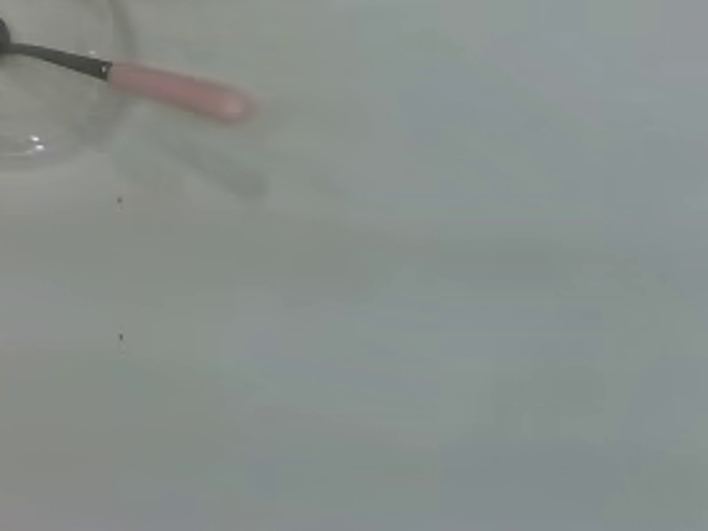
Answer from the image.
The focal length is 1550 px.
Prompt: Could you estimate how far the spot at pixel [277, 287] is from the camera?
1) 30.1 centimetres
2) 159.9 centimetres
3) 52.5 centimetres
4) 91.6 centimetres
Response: 3) 52.5 centimetres

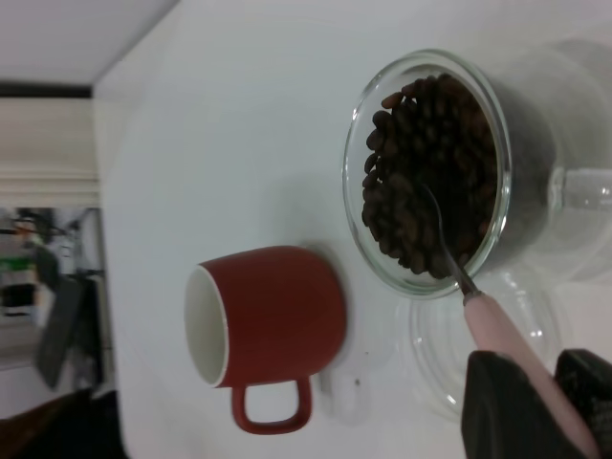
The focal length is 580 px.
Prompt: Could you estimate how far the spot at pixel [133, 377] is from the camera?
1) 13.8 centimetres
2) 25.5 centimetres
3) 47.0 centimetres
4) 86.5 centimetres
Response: 4) 86.5 centimetres

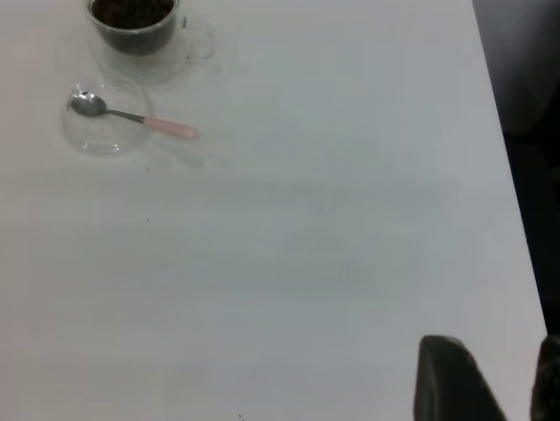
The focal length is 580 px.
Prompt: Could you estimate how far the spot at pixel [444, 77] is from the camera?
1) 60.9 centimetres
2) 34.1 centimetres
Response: 1) 60.9 centimetres

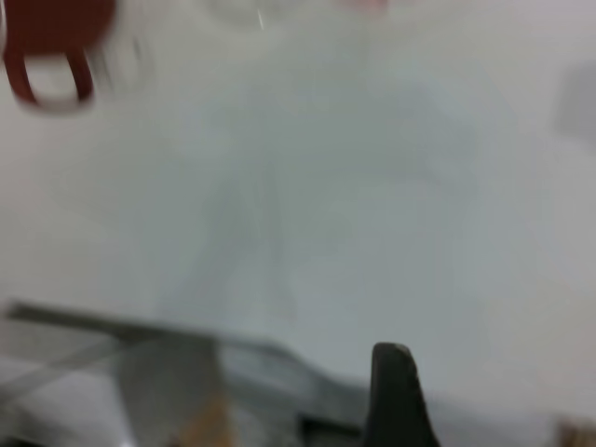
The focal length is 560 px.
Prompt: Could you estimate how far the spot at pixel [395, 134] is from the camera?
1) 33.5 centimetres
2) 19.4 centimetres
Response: 1) 33.5 centimetres

